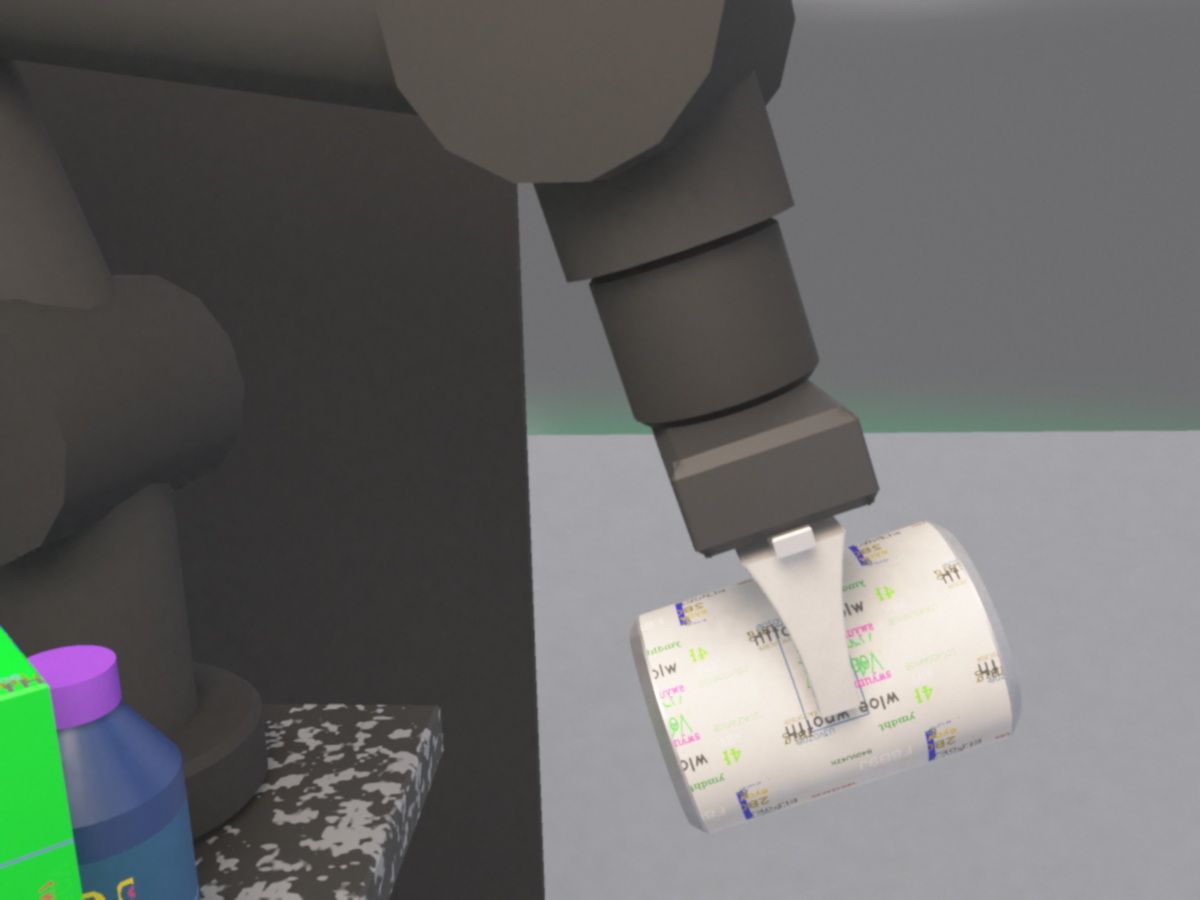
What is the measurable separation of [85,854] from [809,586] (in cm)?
22.0

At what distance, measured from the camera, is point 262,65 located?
35.3cm

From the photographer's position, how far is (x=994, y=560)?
339.3 centimetres

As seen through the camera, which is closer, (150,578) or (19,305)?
(19,305)

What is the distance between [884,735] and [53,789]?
0.228 metres

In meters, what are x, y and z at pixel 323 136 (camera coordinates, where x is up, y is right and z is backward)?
(0.214, -0.189, -0.786)

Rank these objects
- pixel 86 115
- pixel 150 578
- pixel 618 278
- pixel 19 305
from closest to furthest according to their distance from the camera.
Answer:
1. pixel 618 278
2. pixel 19 305
3. pixel 150 578
4. pixel 86 115

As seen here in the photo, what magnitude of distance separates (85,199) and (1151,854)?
1.984 m

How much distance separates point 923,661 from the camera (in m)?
0.345

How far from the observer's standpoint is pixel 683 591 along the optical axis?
3212 mm

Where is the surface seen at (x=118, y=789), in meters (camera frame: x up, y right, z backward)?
(-0.099, -0.140, -0.336)

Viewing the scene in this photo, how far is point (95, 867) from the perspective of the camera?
33.2 cm

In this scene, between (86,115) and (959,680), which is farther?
(86,115)

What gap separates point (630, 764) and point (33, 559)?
200.4 centimetres

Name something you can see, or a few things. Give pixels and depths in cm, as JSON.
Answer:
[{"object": "can", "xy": [764, 703], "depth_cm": 34.7}]

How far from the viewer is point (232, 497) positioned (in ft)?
2.815

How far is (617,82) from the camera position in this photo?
0.290 metres

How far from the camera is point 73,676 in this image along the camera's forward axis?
337 millimetres
